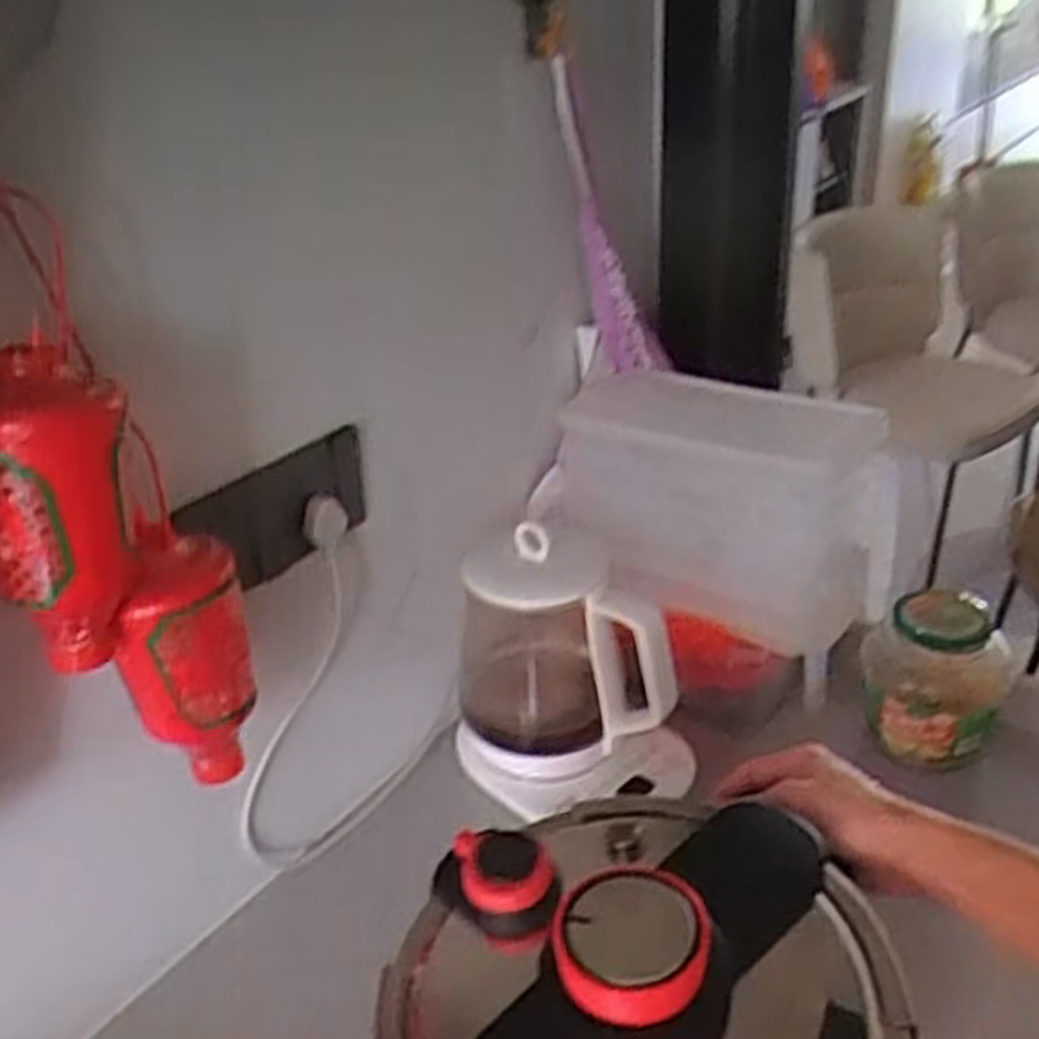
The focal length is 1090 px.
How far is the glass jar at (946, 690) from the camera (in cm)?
96.8
